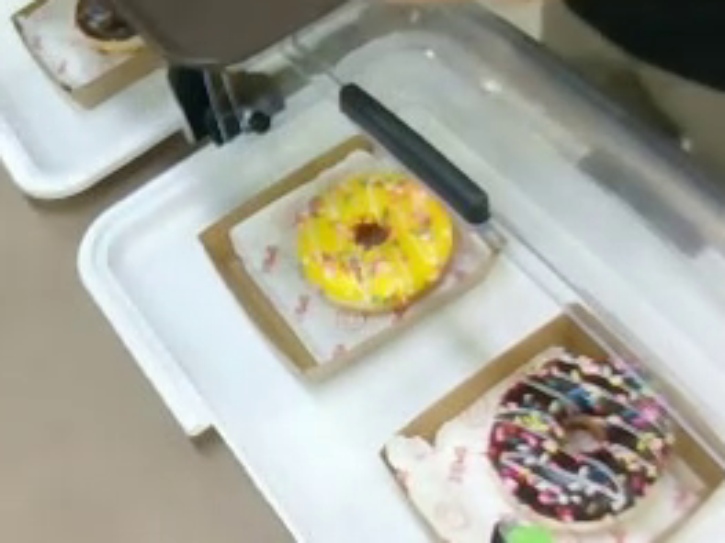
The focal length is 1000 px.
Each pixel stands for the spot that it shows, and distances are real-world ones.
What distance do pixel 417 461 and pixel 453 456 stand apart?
0.019 meters

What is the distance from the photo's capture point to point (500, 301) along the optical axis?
0.588 m

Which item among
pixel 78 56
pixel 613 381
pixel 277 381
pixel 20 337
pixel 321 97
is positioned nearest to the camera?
pixel 613 381

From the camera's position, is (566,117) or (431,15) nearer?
(566,117)

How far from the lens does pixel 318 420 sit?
56.2cm

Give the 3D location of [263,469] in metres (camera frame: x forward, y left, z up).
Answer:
(0.547, 0.053, -0.110)

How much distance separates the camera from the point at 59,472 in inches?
22.45

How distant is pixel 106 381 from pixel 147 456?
0.204 feet

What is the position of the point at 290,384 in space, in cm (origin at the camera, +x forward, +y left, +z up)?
(57.9, 4.1, -6.6)

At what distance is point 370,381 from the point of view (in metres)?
0.572

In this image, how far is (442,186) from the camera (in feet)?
1.864

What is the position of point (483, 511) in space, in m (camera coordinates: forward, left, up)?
(0.505, -0.065, -0.122)

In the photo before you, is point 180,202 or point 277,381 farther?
point 180,202

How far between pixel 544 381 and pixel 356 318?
12.6 cm

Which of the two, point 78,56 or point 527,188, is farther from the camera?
point 78,56

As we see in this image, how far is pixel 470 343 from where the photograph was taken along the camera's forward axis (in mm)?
576

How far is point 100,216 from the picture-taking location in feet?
2.243

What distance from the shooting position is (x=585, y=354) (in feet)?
1.738

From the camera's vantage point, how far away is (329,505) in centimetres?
53.2

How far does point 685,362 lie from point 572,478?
4.44 inches

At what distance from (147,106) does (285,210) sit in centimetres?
16.2

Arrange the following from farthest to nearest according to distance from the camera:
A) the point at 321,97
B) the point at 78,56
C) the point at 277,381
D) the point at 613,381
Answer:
1. the point at 78,56
2. the point at 321,97
3. the point at 277,381
4. the point at 613,381

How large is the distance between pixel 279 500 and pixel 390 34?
353 millimetres
